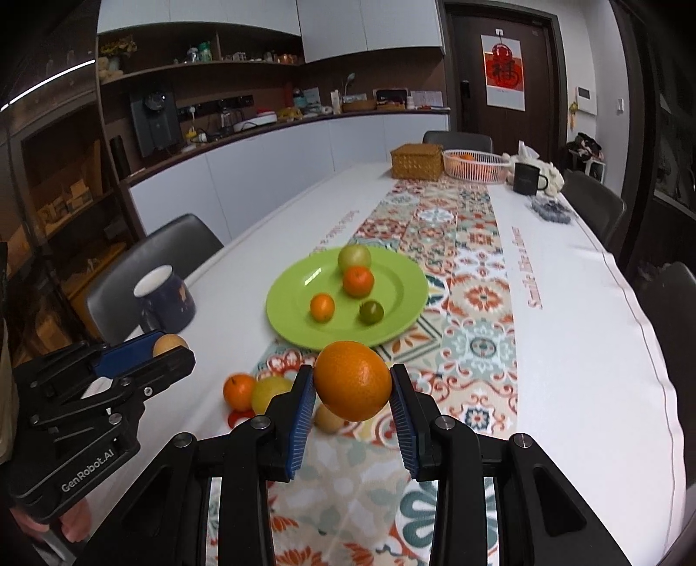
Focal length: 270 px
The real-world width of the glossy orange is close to 35 mm.
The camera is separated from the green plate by 341 mm.
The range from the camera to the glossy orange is 99 mm.
